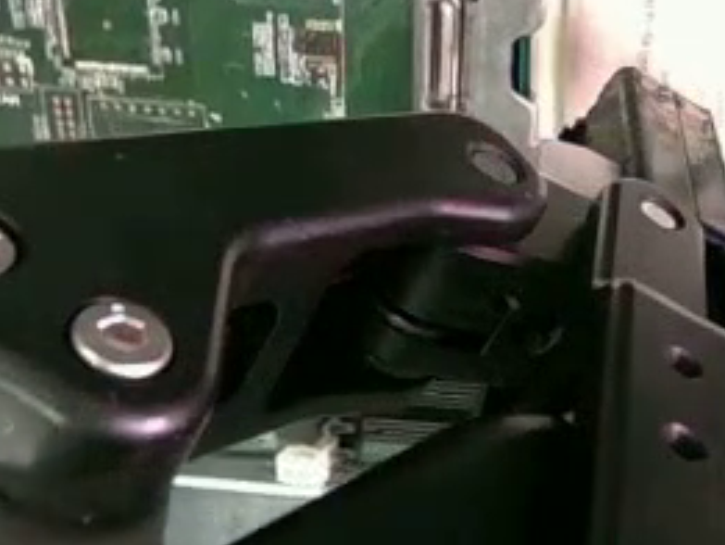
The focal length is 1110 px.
the cpu at [701, 18] camera depth:
6 inches
pixel [168, 145] distance from lens:
4 inches
pixel [676, 207] depth:
5 inches
